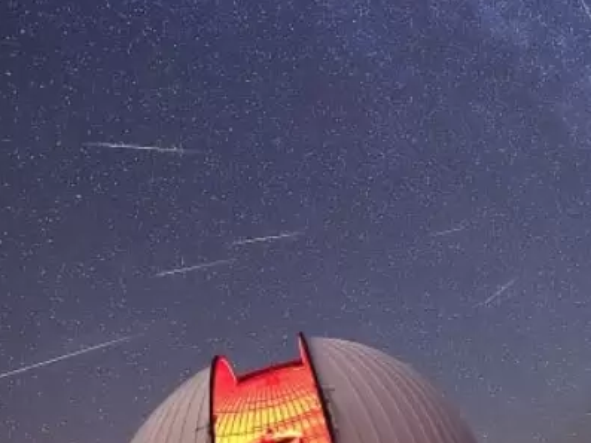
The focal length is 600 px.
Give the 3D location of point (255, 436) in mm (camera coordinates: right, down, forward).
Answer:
(-648, 3643, 10638)

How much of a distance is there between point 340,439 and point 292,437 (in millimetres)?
1204

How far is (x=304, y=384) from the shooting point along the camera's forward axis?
11177 millimetres

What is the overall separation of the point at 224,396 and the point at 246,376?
28.9 inches

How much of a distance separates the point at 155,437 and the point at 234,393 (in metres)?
1.49

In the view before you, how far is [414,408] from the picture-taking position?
10.6m

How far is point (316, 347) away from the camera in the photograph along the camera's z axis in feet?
39.1

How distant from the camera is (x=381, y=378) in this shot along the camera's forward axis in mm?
11094

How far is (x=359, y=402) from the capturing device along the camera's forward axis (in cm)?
1016

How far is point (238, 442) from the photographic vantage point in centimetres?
1057

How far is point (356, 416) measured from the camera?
9.87 metres

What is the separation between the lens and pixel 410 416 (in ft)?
33.9

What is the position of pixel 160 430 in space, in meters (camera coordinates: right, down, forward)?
(-2.32, 3.62, 11.02)

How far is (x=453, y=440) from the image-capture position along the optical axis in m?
10.5

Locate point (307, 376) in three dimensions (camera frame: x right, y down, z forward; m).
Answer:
(0.25, 2.84, 11.30)

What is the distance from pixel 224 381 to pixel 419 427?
361 centimetres

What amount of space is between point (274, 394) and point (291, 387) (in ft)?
1.05
